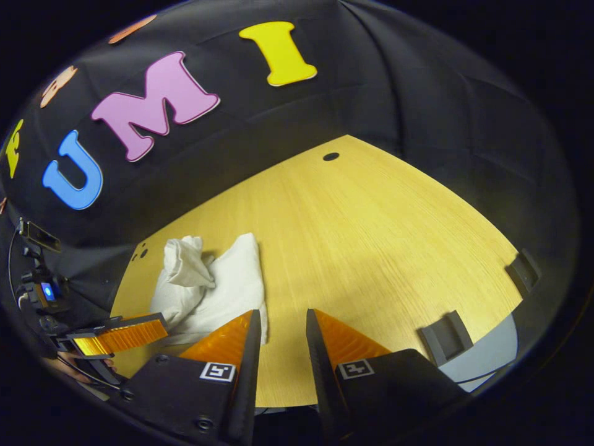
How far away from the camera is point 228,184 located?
2.301ft

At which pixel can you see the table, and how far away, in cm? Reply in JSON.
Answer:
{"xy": [377, 248], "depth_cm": 28.5}

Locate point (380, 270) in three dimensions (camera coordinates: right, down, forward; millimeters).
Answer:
(120, 74, 255)

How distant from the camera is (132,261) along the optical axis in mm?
710

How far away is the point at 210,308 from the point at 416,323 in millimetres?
313

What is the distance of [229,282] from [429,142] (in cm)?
75.1

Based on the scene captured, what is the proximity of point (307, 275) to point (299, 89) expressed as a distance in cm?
59.0

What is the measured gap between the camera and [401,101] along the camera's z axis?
0.479 meters

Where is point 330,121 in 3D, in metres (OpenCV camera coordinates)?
(0.126, -0.405, 0.612)

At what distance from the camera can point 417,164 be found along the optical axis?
0.621 m

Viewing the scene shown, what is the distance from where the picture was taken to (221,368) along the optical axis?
0.201ft

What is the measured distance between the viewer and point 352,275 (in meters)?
0.268

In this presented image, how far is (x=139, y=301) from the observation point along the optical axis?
1.500ft

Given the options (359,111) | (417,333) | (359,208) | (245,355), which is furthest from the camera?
(359,111)

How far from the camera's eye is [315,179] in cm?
51.4

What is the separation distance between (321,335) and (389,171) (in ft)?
1.400

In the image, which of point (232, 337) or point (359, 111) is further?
point (359, 111)
